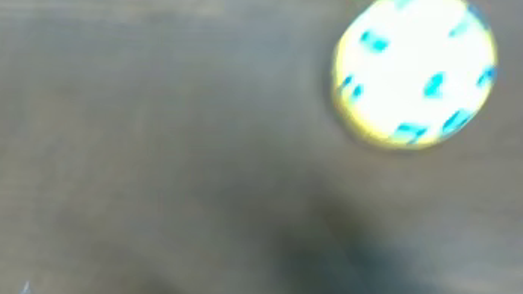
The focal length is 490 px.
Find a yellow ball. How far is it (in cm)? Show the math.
Location: (414, 67)
Opposite edges: (360, 15), (467, 122)
Apparent span = sqrt((467 - 360)^2 + (122 - 15)^2) = 151 px
True span ≈ 6.2 cm
Distance = focal length * true span / apparent span = 490 * 6.2 / 151 = 20.1 cm
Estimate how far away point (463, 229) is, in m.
0.212
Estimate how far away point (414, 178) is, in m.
0.227
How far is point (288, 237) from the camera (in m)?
0.219
